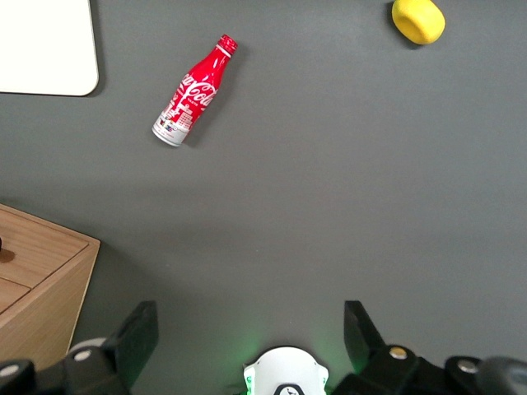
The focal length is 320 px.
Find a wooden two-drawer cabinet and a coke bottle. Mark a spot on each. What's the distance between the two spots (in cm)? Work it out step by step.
Wooden two-drawer cabinet: at (37, 283), depth ≈ 44.6 cm
Coke bottle: at (194, 90), depth ≈ 47.4 cm
Offset in the image plane ≈ 35.6 cm
Depth offset = 47.4 - 44.6 = 2.8 cm
Total distance = sqrt(offset in the image plane^2 + depth offset^2) = sqrt(35.6^2 + 2.8^2) = 35.7 cm
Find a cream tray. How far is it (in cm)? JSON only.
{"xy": [45, 49], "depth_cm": 49.8}
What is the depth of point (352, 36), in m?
0.50
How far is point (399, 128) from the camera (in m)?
0.55
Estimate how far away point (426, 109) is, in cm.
53.6
